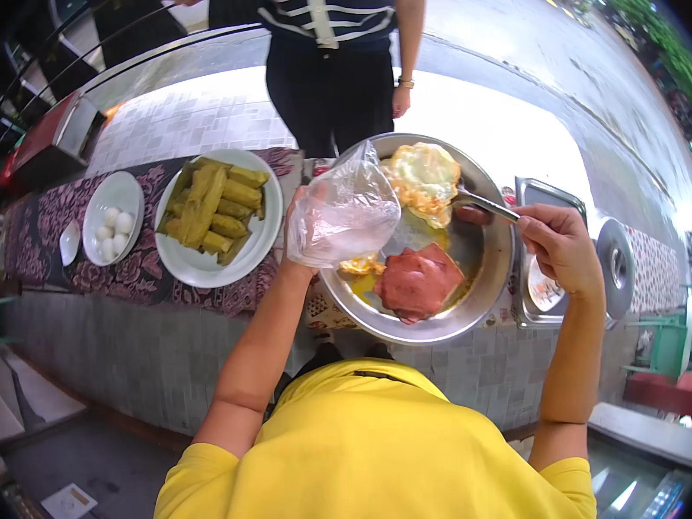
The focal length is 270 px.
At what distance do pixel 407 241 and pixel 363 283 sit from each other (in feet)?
0.380

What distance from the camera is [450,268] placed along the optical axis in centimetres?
48.3

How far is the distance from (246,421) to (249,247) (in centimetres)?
28.8

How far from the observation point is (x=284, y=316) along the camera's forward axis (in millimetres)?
307

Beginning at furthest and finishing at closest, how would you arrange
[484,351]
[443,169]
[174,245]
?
[484,351], [174,245], [443,169]

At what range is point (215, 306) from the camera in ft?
1.464

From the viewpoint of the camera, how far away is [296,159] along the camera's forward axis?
18.94 inches

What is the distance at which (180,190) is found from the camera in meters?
0.419

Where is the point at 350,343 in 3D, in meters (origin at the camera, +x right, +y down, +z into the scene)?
(0.020, 0.401, 1.238)

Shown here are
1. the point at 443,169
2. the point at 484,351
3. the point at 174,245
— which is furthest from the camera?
the point at 484,351

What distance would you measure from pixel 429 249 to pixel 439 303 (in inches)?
4.06

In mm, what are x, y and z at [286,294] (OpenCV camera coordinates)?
(-70, 42, 308)

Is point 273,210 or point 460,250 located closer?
point 273,210

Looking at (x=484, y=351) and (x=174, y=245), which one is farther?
(x=484, y=351)

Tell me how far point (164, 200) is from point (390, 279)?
18.08 inches

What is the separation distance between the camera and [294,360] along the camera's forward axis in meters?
1.203

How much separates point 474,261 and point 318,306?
318 mm

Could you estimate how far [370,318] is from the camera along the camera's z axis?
1.511 ft

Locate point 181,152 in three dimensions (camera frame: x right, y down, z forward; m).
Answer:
(-1.042, -0.692, 1.366)

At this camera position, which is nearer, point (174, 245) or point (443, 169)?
point (443, 169)

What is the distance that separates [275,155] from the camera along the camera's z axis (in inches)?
18.67

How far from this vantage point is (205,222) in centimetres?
39.1

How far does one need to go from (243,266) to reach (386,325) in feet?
0.881
